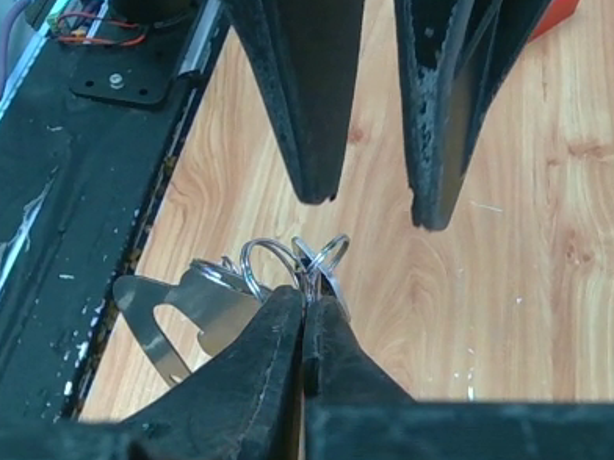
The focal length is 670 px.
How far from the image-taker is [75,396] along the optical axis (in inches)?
15.11

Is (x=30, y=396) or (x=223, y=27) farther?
(x=223, y=27)

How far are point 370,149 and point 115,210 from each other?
0.587 feet

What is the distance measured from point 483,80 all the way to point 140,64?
1.345 feet

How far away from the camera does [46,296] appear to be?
1.347 ft

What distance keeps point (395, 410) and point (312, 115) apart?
0.11 meters

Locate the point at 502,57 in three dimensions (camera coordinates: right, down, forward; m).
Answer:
(0.041, -0.037, 0.140)

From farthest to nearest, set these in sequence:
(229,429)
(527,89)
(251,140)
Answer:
(527,89) > (251,140) > (229,429)

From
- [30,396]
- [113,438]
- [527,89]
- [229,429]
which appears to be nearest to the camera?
[113,438]

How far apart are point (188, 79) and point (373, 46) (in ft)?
0.48

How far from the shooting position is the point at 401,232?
0.44 m

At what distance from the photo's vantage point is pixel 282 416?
89mm

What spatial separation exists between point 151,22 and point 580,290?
0.36m

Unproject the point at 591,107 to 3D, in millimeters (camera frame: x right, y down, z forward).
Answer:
(217, -94, 501)

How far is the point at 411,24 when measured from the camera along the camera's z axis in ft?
0.36

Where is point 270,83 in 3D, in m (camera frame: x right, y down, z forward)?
(-0.007, -0.028, 0.130)

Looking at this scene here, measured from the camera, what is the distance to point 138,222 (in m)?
0.44

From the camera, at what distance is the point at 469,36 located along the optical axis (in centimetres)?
11.6

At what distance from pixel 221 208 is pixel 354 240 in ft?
0.30

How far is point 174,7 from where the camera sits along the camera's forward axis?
1.687 feet

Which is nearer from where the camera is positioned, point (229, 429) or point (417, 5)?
point (229, 429)

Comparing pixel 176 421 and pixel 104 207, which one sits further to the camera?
pixel 104 207

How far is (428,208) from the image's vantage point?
0.14 m
